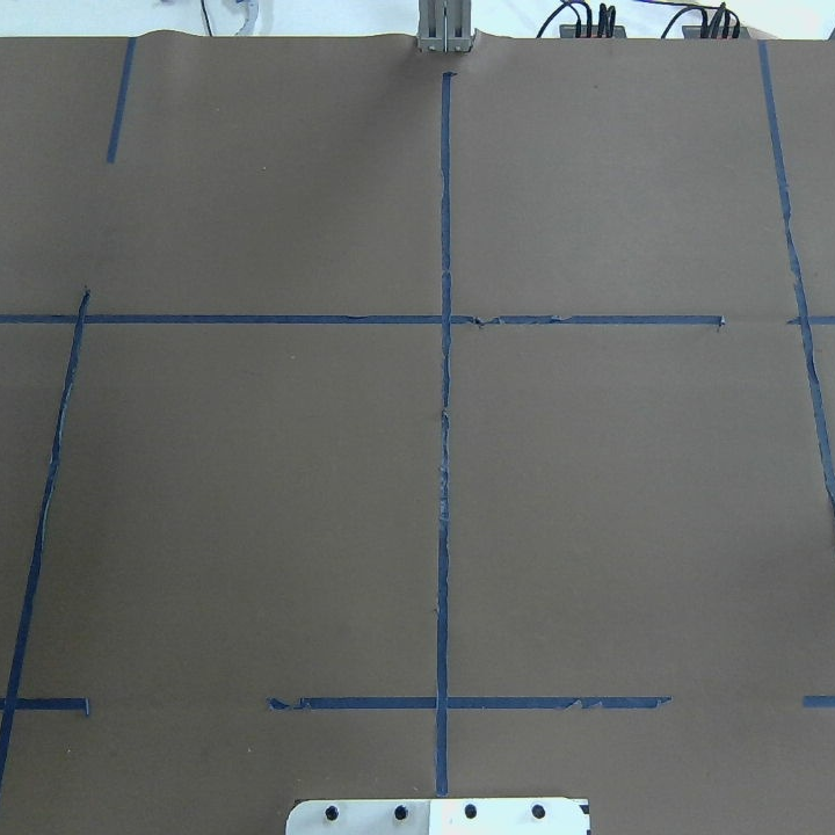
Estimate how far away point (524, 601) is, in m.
0.790
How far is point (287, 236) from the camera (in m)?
0.940
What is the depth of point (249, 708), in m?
0.755
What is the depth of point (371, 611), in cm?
78.5
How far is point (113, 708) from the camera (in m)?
0.751
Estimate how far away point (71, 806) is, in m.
0.719
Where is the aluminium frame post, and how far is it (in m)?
(444, 26), 0.992 m
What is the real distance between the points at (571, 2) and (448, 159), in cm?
38.6
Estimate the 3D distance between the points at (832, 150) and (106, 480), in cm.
91.8
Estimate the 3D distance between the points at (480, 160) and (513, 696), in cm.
61.4
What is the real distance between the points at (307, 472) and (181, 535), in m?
0.139
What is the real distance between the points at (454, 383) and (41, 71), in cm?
67.8
